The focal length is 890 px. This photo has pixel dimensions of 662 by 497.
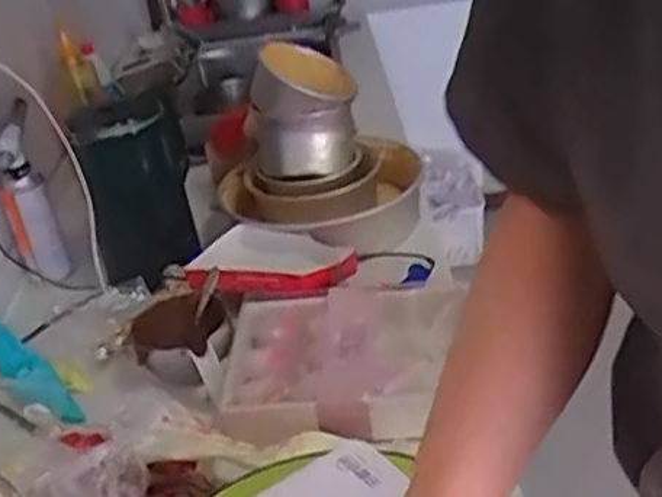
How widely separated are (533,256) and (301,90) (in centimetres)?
93.8

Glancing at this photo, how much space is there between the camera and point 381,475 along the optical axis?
0.70 m

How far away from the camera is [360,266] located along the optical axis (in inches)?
47.11

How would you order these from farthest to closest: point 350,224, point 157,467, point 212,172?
point 212,172 → point 350,224 → point 157,467

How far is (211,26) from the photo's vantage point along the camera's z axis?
251.4 cm

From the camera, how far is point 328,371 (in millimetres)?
971

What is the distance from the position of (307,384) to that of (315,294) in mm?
200

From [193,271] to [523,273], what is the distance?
0.78 meters

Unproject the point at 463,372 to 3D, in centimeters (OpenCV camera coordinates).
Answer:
(6.8, 6.3, 45.1)

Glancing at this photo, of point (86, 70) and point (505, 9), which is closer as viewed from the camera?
point (505, 9)

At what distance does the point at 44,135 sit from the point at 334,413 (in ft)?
2.46

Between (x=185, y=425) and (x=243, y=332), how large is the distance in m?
0.18

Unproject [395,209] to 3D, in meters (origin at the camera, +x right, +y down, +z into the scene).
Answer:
(0.097, -0.058, 1.337)

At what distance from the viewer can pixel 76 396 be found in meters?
1.10

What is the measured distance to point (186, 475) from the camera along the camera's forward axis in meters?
0.86

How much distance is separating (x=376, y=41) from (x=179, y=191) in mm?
1377

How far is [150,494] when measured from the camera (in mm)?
839

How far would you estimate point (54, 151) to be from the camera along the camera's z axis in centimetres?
143.8

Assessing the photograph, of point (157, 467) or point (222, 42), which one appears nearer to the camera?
point (157, 467)

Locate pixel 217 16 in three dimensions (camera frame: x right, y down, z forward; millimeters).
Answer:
(-322, -656, 2526)

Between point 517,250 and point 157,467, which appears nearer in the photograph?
point 517,250

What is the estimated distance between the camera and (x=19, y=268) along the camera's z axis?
4.361 feet

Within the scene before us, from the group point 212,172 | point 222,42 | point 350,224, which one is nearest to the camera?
point 350,224
